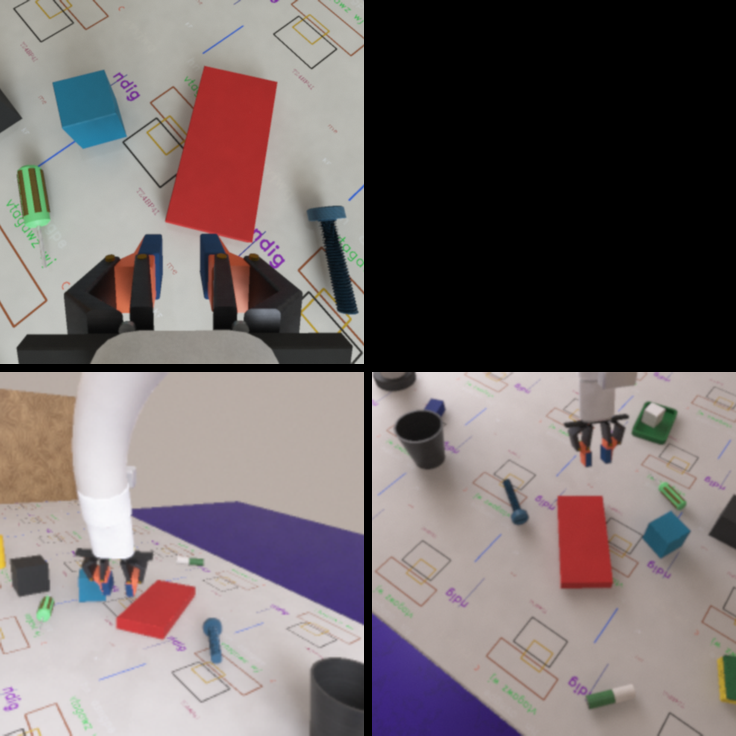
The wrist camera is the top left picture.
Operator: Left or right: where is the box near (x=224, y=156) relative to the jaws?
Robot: right
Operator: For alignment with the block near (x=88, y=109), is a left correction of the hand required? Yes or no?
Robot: yes
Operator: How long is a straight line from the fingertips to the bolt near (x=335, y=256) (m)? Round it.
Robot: 0.15
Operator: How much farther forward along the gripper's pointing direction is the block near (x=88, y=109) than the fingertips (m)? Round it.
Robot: 0.07
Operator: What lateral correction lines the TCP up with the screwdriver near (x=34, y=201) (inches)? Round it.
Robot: 5 to the left
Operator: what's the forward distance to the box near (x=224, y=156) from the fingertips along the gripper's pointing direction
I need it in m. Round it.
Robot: 0.09
